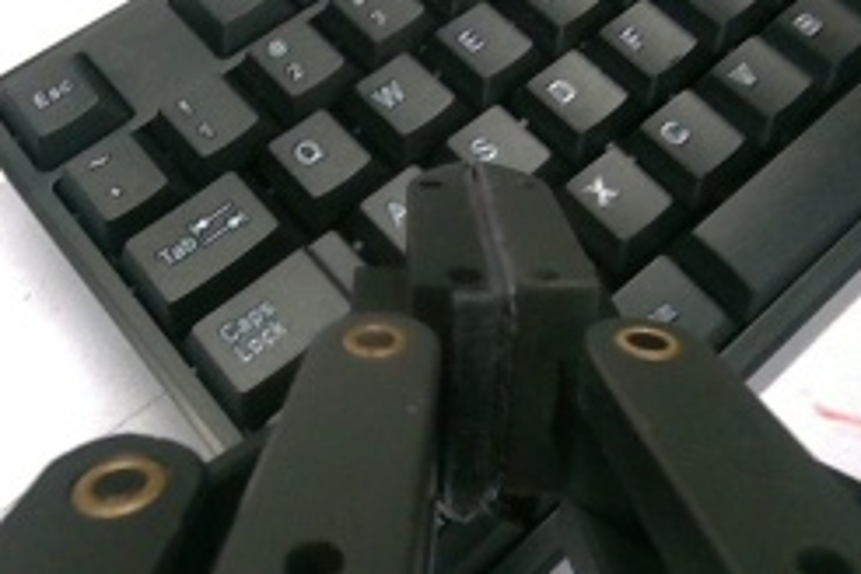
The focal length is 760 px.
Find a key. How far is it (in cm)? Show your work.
Location: (57, 106)
Endpoints: (16, 133), (101, 77)
Size in pixels = sqrt((101 - 16)^2 + (133 - 77)^2) = 102 px
Actual size: about 1.8 cm
Distance = focal length * actual size / size in pixels = 760 * 1.8 / 102 = 13.4 cm
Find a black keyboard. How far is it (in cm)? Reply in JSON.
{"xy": [743, 54], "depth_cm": 13.7}
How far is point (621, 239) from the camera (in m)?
0.12
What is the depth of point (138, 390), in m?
0.13
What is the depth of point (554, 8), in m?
0.14
